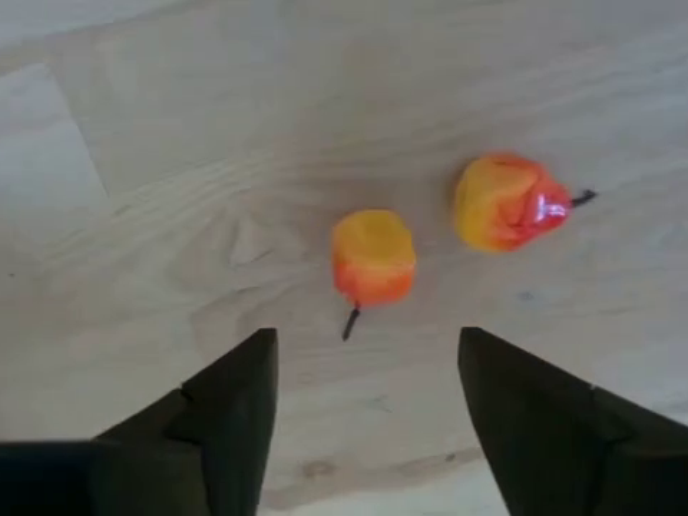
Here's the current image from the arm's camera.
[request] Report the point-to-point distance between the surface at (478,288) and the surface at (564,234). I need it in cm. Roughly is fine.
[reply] About 4 centimeters
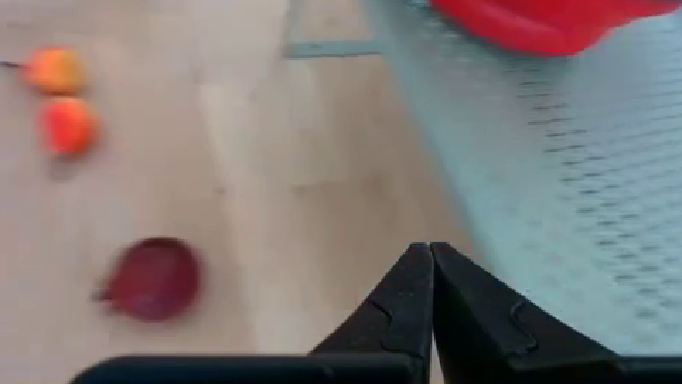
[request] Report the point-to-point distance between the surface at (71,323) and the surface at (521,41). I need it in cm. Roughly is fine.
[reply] About 28 centimeters
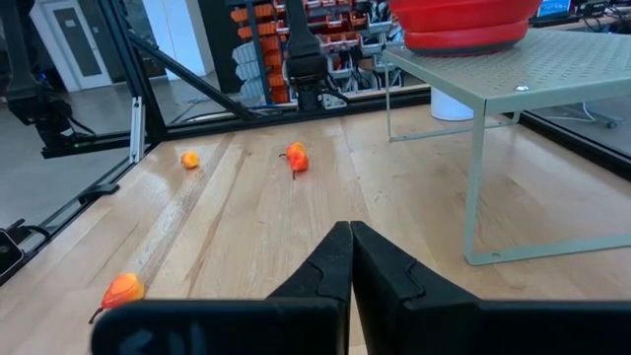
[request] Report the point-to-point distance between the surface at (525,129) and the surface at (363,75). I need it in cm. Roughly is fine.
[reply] About 204 centimeters
